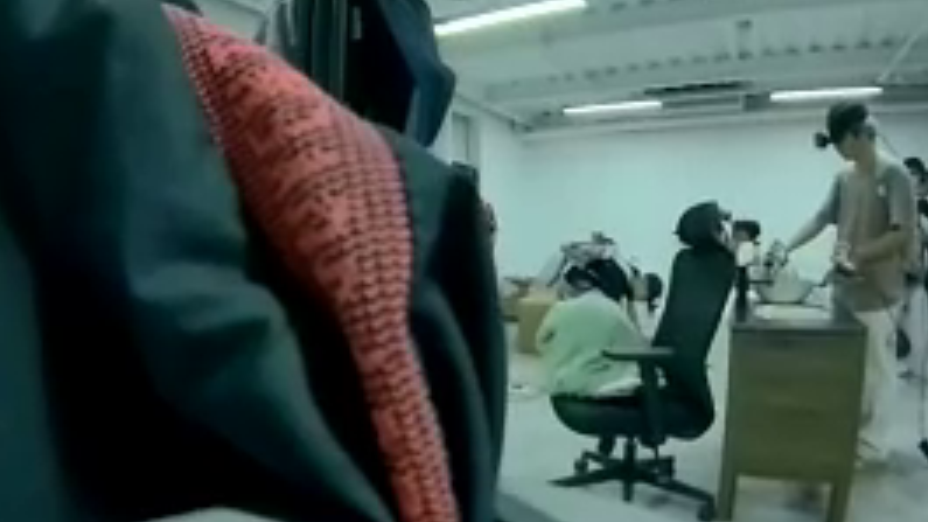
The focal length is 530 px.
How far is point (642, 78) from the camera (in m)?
4.424
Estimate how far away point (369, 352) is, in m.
0.086
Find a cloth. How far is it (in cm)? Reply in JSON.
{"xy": [579, 327], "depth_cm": 200.8}
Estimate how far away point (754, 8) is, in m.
3.364
